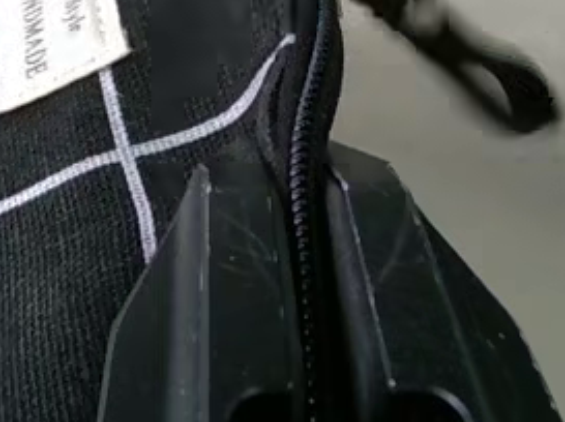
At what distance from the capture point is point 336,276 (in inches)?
2.95

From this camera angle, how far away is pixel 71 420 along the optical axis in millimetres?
91

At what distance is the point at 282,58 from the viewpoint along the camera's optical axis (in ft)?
0.34

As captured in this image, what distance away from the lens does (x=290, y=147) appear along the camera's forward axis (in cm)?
9.5

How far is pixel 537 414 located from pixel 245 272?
2.6cm

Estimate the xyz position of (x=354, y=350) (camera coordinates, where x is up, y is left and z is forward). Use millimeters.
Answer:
(-11, -6, 68)

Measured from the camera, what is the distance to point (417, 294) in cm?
7.0

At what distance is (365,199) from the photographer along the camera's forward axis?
3.15 inches

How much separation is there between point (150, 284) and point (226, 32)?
0.152 ft

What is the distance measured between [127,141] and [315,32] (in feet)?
0.10

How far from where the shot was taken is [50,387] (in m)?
0.09

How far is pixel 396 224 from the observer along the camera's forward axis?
0.08 meters

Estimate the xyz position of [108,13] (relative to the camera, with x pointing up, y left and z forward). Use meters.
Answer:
(0.031, 0.028, 0.126)

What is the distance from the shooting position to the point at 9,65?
13.0 centimetres

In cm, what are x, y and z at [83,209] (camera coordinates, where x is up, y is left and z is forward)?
(0.0, 2.6, 10.6)

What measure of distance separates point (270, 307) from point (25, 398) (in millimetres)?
40
